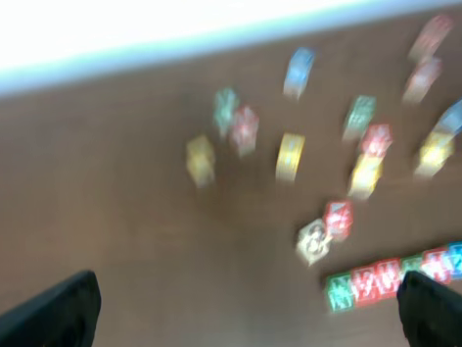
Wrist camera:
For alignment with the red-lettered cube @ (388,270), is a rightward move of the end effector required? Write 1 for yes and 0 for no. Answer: 1
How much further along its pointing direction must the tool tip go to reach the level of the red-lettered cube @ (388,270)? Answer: approximately 0.217 m
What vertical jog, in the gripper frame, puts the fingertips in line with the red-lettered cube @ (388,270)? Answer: down 0.191 m
